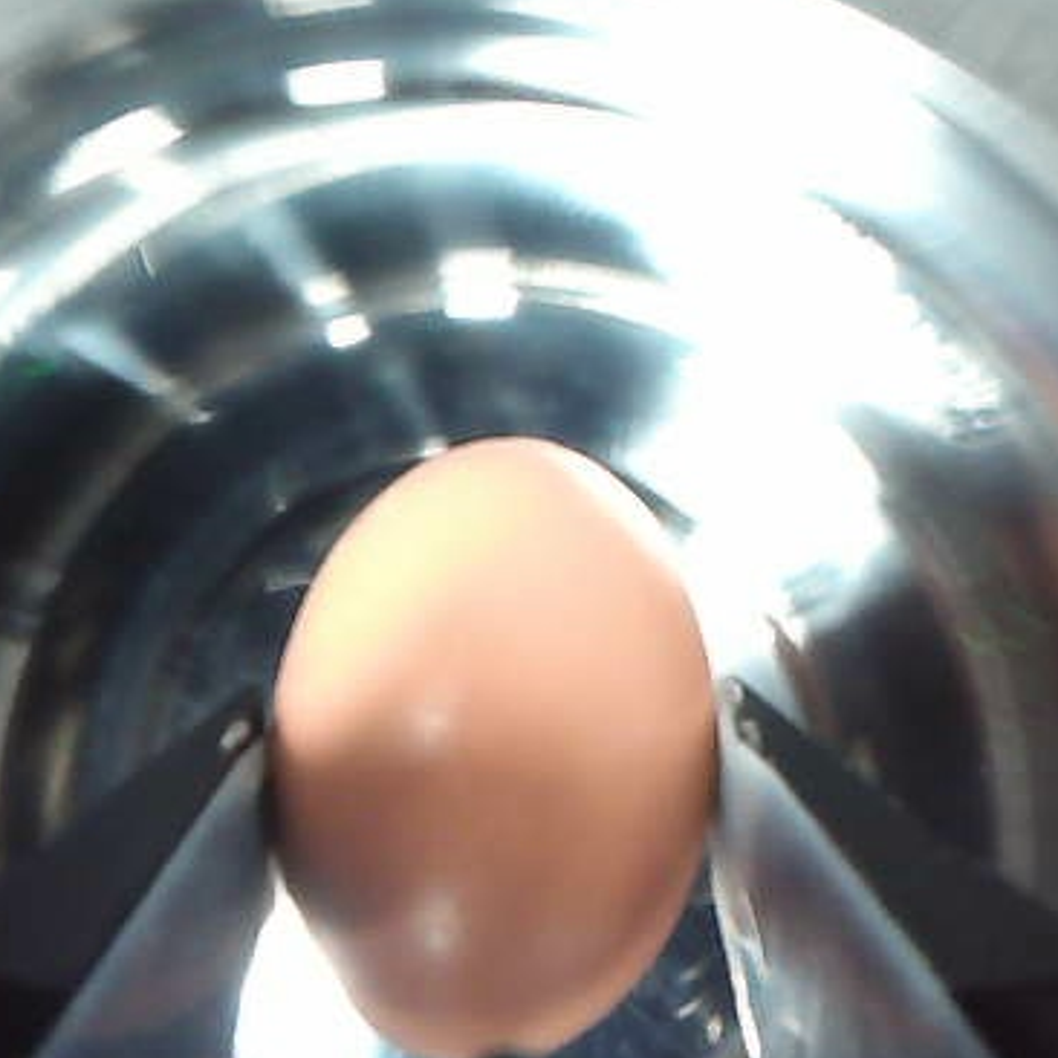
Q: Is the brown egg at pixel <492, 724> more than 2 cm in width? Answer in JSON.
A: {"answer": true}
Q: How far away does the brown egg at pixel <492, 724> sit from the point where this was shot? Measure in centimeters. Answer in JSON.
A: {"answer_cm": 11}
